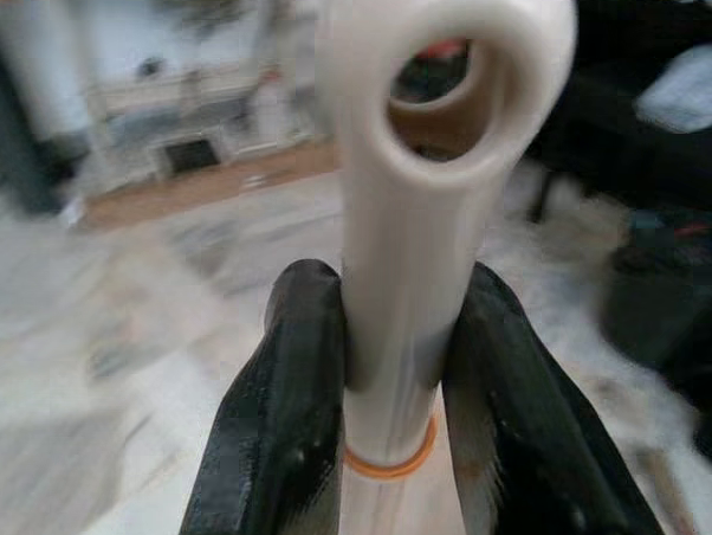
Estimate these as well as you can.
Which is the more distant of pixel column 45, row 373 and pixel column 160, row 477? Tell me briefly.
Pixel column 45, row 373, it's more distant.

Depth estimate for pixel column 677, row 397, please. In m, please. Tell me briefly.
It's about 0.962 m away.

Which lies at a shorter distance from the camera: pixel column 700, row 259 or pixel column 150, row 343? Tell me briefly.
That would be pixel column 700, row 259.

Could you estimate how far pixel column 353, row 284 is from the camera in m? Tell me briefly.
The depth is 0.077 m.

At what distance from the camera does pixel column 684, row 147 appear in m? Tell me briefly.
Somewhere near 0.971 m.

